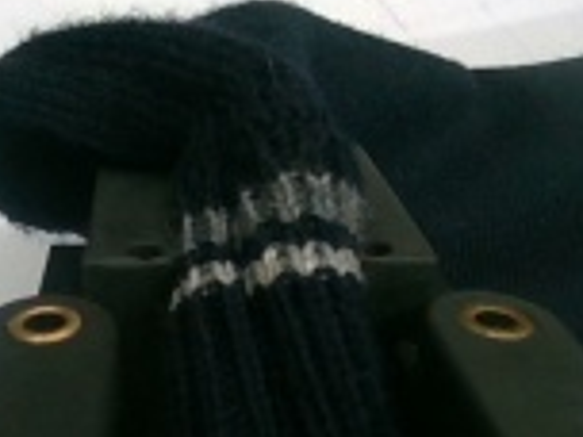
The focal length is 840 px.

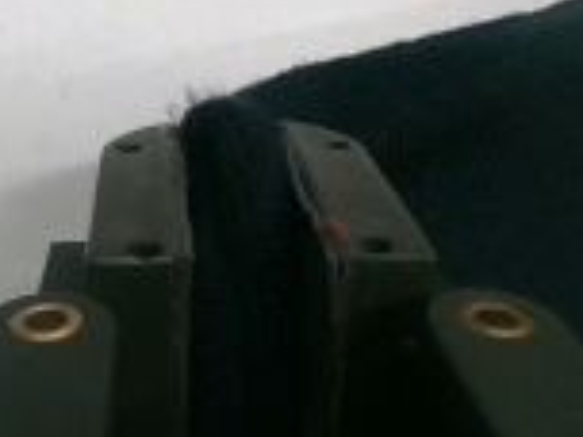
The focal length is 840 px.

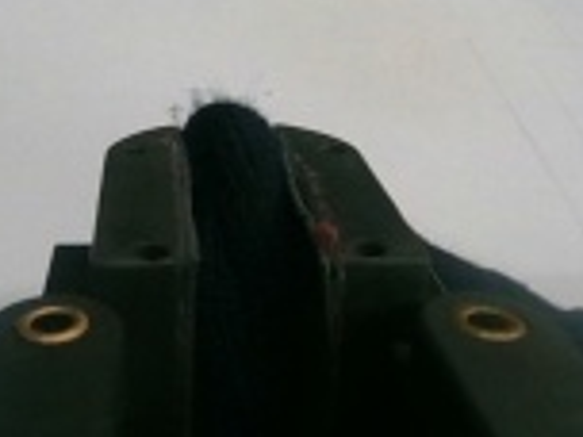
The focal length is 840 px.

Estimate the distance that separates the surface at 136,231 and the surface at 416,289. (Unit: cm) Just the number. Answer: 2.9
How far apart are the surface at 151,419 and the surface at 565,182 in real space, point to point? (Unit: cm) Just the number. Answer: 28.3
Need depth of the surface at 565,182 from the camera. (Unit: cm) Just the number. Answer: 33.6
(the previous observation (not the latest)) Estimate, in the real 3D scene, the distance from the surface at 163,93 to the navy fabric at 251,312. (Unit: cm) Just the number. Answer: 4.9
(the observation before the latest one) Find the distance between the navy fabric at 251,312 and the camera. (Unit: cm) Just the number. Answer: 8.9
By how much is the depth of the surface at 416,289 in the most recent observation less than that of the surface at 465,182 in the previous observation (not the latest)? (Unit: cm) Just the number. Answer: 3.5
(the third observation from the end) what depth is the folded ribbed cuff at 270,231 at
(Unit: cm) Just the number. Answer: 9.0
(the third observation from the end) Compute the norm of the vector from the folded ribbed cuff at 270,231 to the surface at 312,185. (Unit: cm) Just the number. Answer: 0.9
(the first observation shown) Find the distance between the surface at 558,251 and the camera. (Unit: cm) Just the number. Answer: 19.3
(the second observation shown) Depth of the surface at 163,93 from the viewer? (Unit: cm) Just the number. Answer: 12.5
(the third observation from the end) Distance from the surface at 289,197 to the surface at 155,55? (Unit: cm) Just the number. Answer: 3.0
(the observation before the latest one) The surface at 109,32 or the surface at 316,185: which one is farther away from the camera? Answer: surface at 109,32
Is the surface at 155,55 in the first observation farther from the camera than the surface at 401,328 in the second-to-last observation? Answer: Yep.
